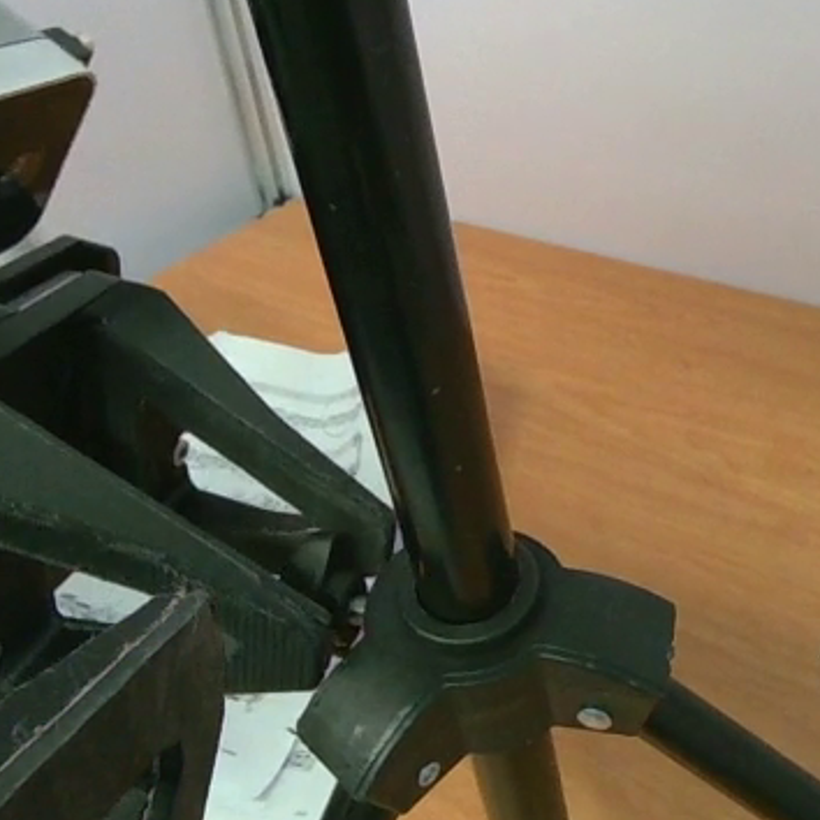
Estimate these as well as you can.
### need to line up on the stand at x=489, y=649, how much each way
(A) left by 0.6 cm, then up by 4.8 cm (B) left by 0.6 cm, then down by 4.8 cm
B

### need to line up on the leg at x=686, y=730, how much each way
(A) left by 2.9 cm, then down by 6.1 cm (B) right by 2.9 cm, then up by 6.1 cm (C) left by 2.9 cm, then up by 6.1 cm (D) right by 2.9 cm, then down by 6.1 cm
D

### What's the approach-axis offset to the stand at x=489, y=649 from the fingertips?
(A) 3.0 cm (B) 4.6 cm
B

